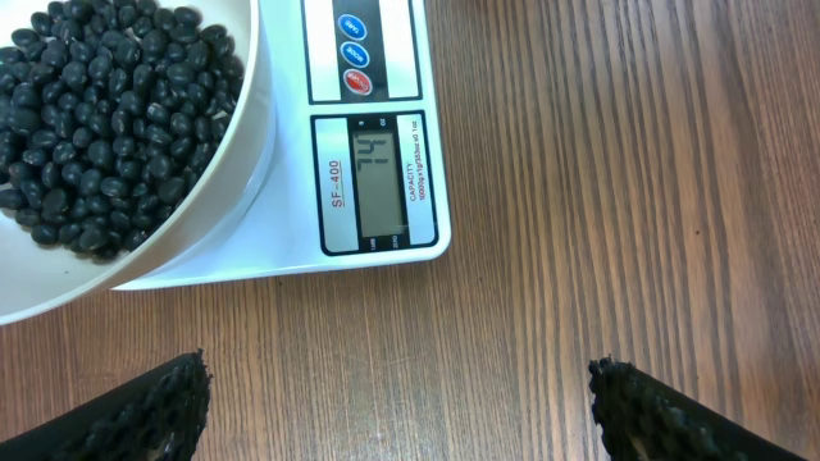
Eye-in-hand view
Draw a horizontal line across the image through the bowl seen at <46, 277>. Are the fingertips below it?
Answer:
yes
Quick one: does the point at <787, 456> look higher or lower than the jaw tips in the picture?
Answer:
lower
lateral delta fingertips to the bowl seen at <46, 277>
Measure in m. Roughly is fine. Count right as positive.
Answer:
-0.14
